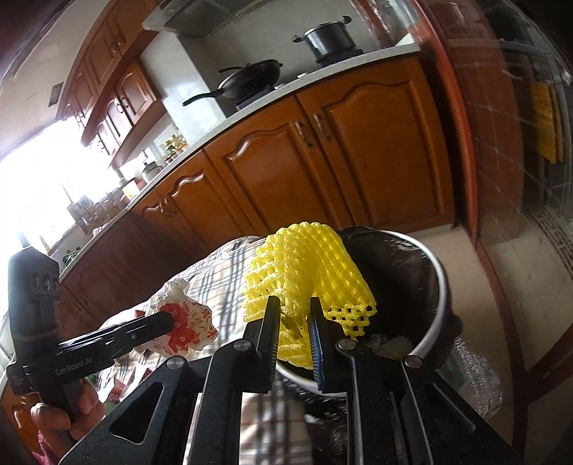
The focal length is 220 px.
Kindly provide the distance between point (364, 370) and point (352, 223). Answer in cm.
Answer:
The distance is about 87.5 cm.
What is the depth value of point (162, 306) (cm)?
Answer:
About 15.0 cm.
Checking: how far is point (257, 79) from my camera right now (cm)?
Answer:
Roughly 76.5 cm from the viewpoint.
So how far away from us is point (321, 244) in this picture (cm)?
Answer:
I'd estimate 15.5 cm.
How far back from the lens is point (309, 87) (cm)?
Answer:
About 58.8 cm from the camera.
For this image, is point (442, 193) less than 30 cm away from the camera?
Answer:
No.
